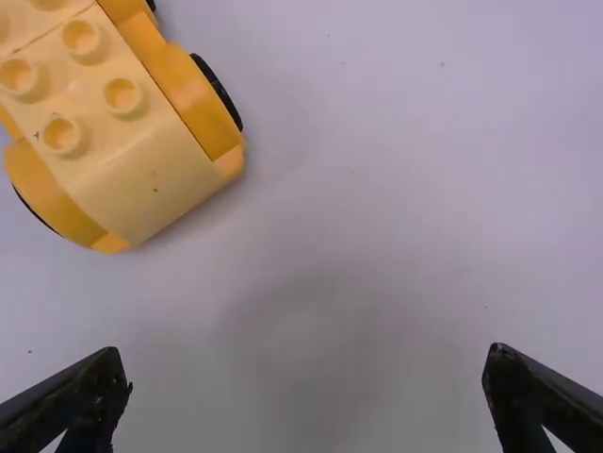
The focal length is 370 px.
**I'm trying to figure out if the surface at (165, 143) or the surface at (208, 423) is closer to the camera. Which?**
The surface at (165, 143)

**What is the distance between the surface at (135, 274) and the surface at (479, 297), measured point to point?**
4.8 inches

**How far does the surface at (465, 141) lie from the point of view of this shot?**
5.3 inches

